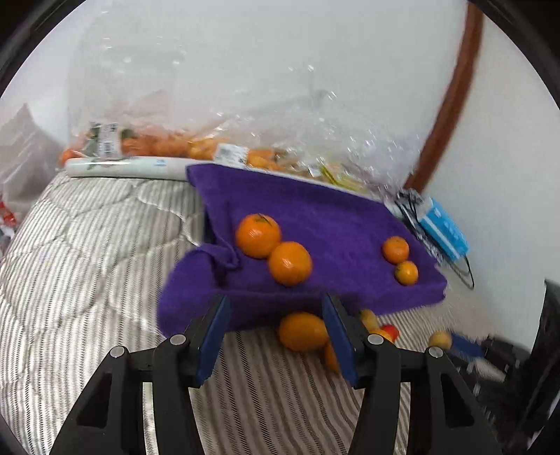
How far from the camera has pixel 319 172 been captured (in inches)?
15.14

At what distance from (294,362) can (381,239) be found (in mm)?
266

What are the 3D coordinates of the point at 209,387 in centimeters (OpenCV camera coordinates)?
(-4.6, 9.8, 11.7)

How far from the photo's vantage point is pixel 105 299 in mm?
130

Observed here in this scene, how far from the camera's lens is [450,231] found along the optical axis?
1.236 feet

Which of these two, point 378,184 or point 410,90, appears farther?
point 410,90

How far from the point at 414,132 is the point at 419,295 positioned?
0.587m

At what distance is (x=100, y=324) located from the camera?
11.4 centimetres

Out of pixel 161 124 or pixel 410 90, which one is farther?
pixel 410 90

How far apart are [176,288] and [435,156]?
2.726 feet

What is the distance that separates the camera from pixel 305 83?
0.334 meters

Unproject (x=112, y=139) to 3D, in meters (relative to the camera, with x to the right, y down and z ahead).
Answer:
(-0.220, -0.138, 0.202)

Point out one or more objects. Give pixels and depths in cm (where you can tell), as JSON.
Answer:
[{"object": "purple towel", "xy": [315, 224], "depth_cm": 30.3}, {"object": "bed", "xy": [88, 252]}, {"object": "white roll", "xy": [130, 167], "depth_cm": 24.1}, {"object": "blue box", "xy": [443, 233], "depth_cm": 38.9}]

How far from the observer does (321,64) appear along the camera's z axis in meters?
0.338

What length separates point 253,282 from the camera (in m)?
0.192

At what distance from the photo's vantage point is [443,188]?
0.555 metres

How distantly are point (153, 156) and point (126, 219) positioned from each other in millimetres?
115

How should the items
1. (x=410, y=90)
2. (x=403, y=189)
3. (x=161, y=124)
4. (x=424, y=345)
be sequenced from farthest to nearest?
(x=403, y=189), (x=410, y=90), (x=161, y=124), (x=424, y=345)
